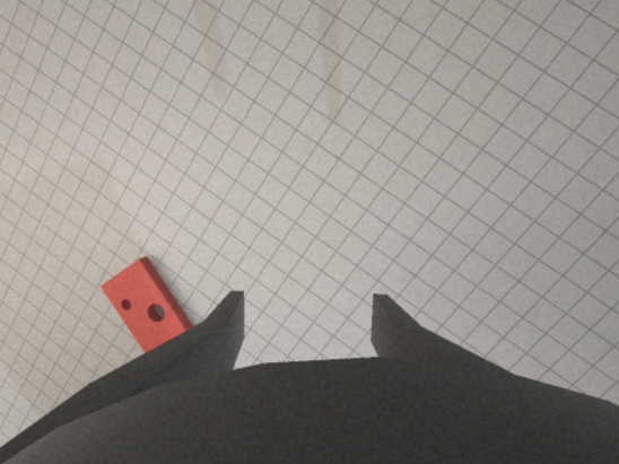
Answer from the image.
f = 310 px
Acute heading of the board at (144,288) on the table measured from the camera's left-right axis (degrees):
57°
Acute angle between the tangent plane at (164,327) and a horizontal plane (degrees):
1°
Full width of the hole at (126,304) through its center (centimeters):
0.8 cm
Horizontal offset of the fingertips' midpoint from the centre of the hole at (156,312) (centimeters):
11.1 cm
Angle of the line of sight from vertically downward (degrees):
10°
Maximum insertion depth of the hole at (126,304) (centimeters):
0.5 cm
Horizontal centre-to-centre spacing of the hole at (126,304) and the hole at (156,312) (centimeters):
2.2 cm
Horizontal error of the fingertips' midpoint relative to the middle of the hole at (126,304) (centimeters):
13.1 cm
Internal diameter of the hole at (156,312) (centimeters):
1.3 cm
